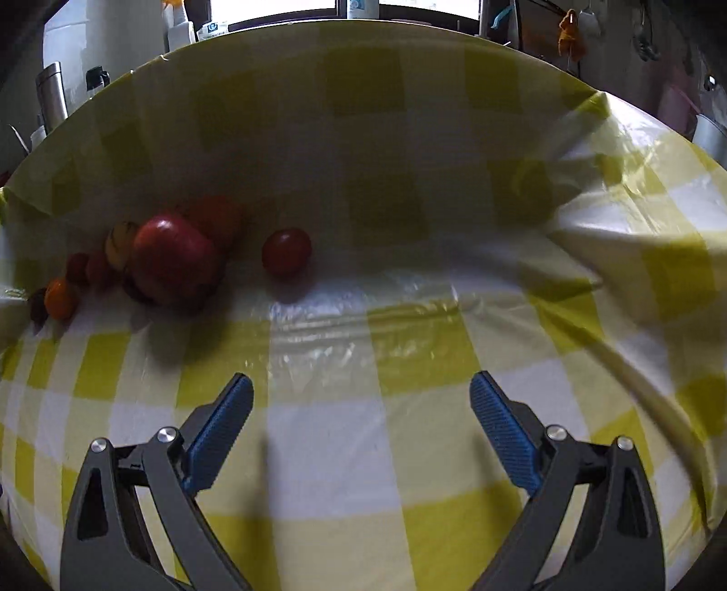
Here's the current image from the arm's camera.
In camera coordinates, the surface at [338, 487] has a depth of 10.2 cm.
The camera sees the surface at [522, 338] at a depth of 15.1 cm.
A straight line from the surface at [338, 487] to the surface at [500, 195] would be 22.1 cm long.
